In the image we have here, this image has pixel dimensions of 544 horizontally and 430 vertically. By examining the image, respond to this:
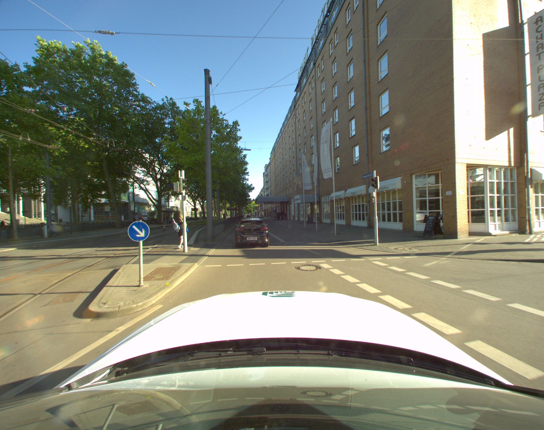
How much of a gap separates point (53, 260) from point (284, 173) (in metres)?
49.7

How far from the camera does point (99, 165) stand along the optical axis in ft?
96.5

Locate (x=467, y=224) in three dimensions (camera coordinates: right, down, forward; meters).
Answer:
(9.90, 0.54, 10.50)

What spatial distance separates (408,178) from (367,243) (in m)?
6.41

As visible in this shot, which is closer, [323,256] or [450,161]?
[323,256]

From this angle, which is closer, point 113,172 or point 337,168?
point 337,168

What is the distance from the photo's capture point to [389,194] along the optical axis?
15.6 meters

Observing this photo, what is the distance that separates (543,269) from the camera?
5407 millimetres

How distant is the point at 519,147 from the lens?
1181 cm

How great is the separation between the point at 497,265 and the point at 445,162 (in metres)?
7.10

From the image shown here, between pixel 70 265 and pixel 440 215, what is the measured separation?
56.5 feet

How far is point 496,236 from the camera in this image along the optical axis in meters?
10.8

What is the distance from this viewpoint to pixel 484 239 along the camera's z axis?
990 cm

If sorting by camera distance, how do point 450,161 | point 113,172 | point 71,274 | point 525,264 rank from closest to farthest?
1. point 71,274
2. point 525,264
3. point 450,161
4. point 113,172

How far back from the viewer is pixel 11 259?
319 inches

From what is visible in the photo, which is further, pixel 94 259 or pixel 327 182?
pixel 327 182

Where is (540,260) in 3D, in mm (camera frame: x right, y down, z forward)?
(8252, 1433, 6344)

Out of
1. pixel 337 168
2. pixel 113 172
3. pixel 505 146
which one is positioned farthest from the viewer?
pixel 113 172

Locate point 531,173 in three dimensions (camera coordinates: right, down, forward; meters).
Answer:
(14.96, -2.33, 11.92)

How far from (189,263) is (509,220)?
17266mm

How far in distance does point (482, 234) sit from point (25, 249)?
24.8m

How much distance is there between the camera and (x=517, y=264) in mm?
5966

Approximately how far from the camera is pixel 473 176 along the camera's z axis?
11651 mm
